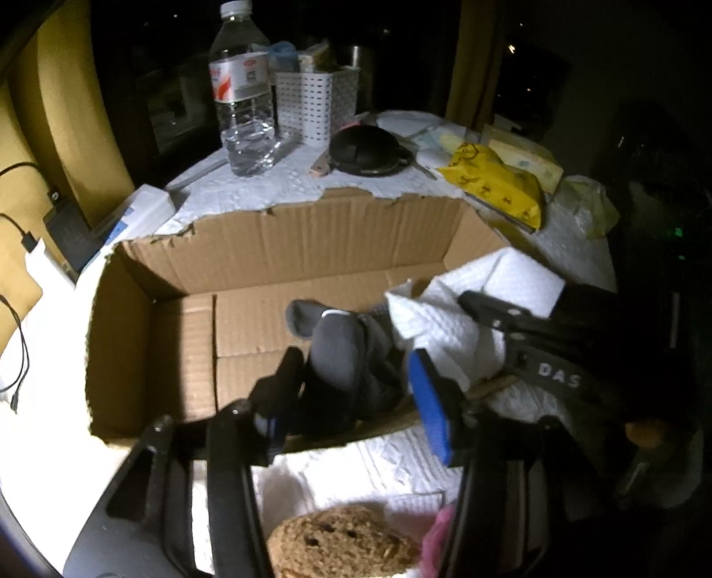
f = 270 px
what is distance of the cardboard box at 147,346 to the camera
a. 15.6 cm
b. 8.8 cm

a

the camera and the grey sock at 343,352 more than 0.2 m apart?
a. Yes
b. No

b

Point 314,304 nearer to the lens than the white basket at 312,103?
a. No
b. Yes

b

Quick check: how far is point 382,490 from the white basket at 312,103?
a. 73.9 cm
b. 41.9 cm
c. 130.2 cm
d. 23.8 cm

b

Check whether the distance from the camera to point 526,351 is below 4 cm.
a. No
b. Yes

a

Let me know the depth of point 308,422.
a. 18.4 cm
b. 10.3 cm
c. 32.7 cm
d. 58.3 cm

b

